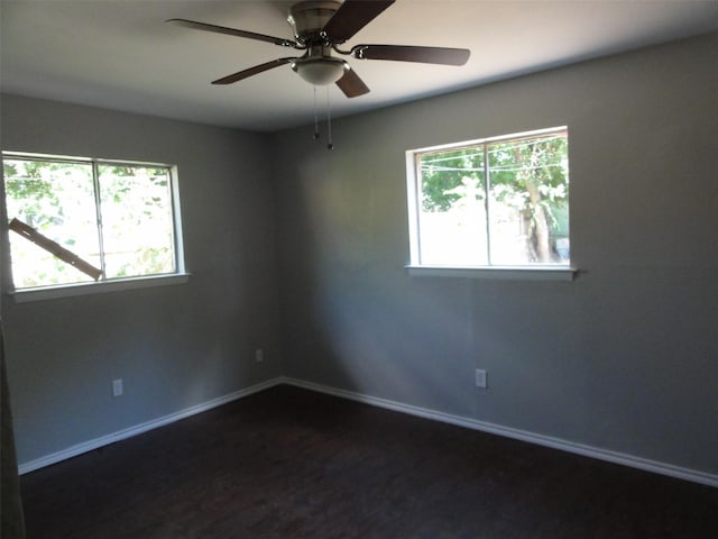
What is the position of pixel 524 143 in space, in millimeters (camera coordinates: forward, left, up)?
(3164, -1084, 827)

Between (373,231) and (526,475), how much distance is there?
2.04 metres

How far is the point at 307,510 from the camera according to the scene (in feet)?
8.29

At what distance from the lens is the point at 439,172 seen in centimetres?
358

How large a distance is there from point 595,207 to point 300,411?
264 cm

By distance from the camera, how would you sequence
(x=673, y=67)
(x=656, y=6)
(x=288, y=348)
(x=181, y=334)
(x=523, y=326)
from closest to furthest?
(x=656, y=6) → (x=673, y=67) → (x=523, y=326) → (x=181, y=334) → (x=288, y=348)

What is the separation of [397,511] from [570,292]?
1622 millimetres

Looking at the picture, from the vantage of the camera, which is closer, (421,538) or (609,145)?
(421,538)

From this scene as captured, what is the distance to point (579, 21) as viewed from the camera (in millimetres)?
2189

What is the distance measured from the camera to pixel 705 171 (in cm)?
249

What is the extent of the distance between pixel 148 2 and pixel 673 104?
2575mm

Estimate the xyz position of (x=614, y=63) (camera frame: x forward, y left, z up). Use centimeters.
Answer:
(270, -143, 115)

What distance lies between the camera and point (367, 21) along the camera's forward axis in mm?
1662

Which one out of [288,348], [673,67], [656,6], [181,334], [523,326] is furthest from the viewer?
[288,348]

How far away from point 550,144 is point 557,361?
1.37 m

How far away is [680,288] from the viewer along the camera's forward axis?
102 inches

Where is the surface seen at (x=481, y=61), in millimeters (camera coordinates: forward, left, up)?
(2688, -683, 1158)

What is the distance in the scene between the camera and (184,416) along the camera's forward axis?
12.7ft

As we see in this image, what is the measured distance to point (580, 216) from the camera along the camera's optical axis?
2.88m

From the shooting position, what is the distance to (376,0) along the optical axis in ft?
4.76

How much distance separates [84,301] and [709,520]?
3817 mm

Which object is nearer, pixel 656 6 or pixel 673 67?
pixel 656 6
